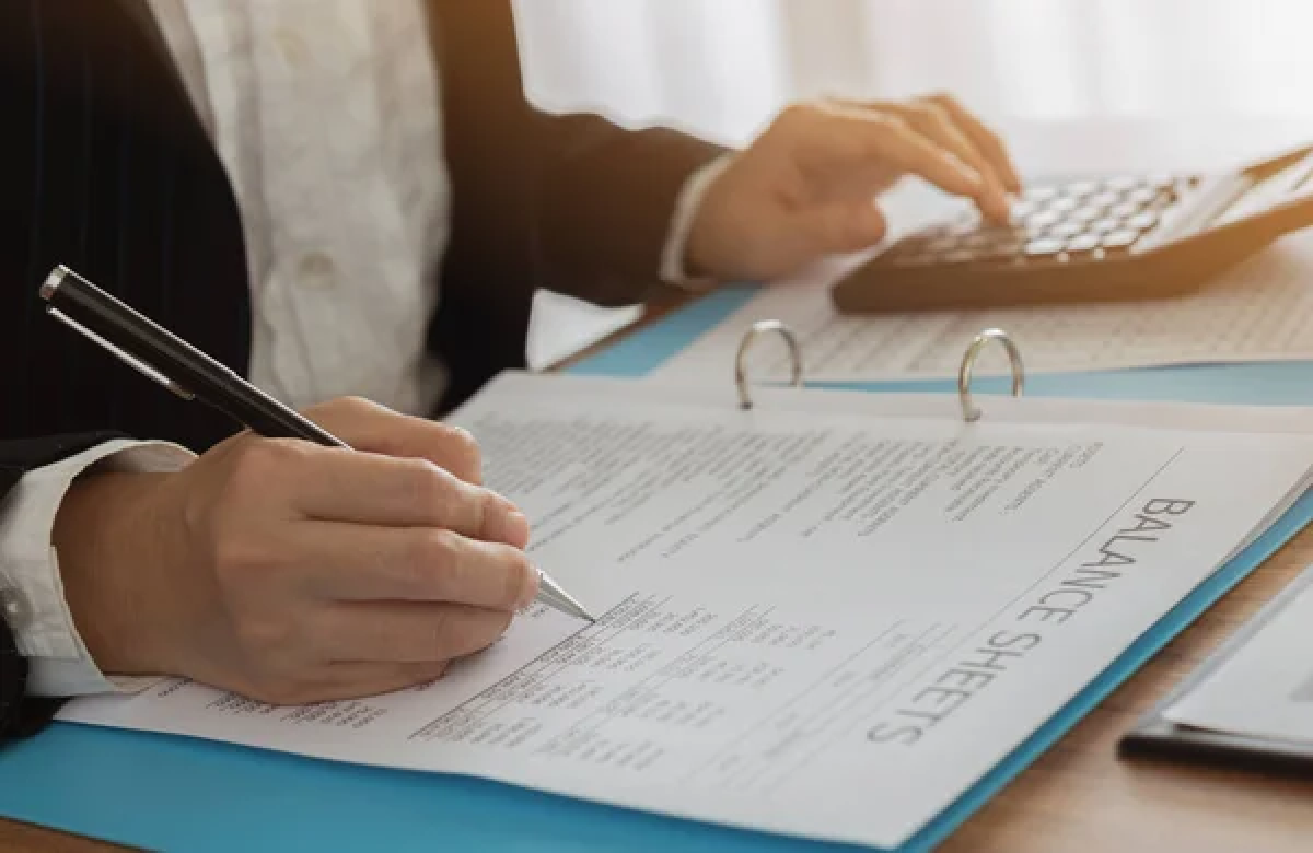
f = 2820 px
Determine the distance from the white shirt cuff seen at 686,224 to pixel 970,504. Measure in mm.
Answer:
approx. 318 mm
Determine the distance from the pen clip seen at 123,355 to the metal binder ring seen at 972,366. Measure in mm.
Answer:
approx. 235 mm
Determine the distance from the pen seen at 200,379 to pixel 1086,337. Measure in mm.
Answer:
approx. 284 mm
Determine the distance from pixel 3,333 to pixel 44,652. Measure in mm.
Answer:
approx. 215 mm
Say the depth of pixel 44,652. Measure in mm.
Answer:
approx. 649 mm
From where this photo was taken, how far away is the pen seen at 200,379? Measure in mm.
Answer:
approx. 624 mm
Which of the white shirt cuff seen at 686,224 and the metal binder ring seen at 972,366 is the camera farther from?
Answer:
the white shirt cuff
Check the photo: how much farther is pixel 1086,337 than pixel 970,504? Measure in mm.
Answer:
approx. 143 mm
